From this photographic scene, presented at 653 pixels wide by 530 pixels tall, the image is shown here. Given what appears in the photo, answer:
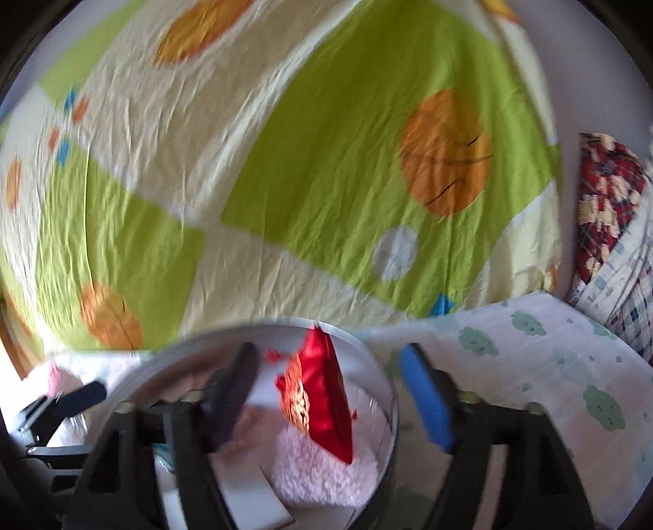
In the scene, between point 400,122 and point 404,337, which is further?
point 404,337

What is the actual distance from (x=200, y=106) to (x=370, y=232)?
25.8 cm

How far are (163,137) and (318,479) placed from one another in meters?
0.358

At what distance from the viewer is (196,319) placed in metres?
0.328

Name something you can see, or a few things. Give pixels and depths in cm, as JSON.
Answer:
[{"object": "red embroidered pouch", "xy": [322, 400], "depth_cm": 12.3}, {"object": "fluffy pink cloth", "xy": [326, 468], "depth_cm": 12.4}, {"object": "cloud-print cloth", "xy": [530, 367], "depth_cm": 19.3}]

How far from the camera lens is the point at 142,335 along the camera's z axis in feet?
1.060

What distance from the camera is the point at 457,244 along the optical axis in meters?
0.299

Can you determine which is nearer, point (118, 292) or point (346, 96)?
point (346, 96)

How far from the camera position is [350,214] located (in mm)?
289

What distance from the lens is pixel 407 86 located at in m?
0.227

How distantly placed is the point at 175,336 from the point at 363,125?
40.0 centimetres

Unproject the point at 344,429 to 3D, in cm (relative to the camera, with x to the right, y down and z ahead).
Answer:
(0.8, 8.3, 12.1)

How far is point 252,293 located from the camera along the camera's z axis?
32.2 centimetres

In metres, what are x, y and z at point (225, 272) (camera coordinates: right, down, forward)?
(-0.133, -0.011, 0.303)

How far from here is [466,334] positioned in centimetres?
28.1

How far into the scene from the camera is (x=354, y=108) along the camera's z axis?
0.787ft

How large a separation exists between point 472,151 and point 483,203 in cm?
7.0

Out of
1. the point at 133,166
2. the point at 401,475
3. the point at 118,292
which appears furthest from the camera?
the point at 118,292
